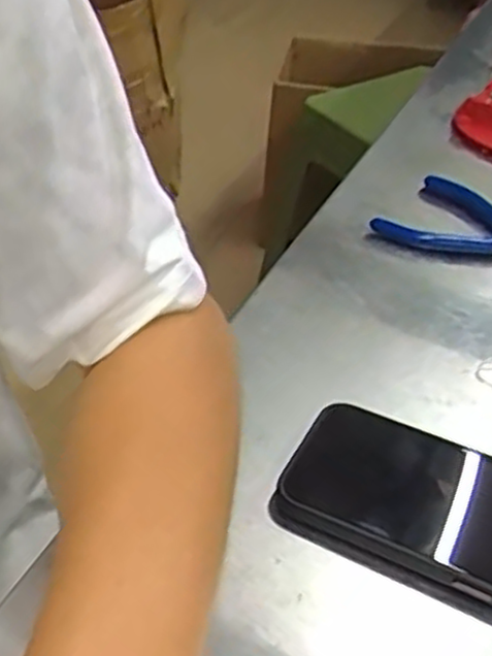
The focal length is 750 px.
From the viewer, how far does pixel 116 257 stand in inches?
10.87

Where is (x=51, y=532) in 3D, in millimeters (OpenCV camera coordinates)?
(-121, 126, 443)

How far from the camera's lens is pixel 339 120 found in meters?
1.225

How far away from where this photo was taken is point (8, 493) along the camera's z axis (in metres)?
0.408

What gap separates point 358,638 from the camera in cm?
30.3

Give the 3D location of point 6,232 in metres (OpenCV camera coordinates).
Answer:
(-0.083, -0.033, 0.259)

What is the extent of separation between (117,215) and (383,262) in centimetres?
28.0

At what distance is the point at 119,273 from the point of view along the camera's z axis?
27.6 centimetres

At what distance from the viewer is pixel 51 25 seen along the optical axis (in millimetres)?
246

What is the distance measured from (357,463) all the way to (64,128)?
21.2 cm

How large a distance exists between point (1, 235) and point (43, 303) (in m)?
0.029

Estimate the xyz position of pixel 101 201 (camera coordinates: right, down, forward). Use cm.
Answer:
(-5.2, -4.4, 27.1)

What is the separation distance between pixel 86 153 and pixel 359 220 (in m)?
0.307

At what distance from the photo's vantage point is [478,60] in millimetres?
759

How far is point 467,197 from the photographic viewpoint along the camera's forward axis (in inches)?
21.97

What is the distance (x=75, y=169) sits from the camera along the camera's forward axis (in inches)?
10.27
